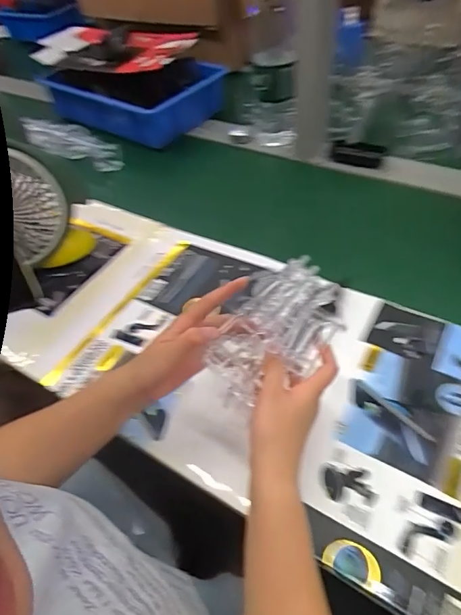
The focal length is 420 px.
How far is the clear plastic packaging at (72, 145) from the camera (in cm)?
90.5
